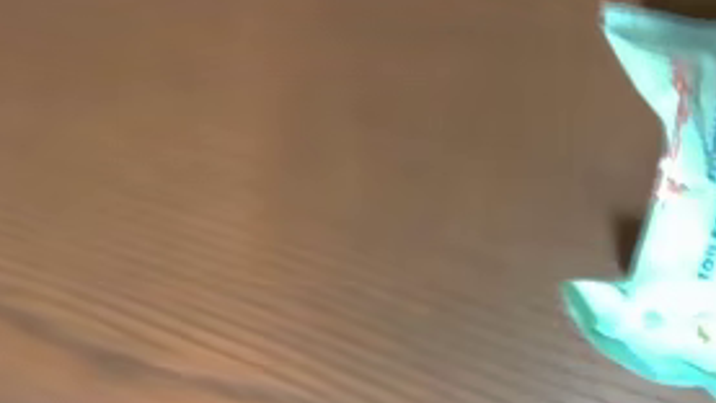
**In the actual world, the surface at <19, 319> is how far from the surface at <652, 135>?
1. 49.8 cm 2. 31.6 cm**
2

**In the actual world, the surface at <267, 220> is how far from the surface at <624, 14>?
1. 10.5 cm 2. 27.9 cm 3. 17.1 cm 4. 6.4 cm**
3

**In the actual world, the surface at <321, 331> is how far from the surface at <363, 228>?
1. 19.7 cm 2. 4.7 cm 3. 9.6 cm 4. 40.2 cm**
2

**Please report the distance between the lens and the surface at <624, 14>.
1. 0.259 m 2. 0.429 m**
1

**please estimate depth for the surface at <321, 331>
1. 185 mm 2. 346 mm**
2

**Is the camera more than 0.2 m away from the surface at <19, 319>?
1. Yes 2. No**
1

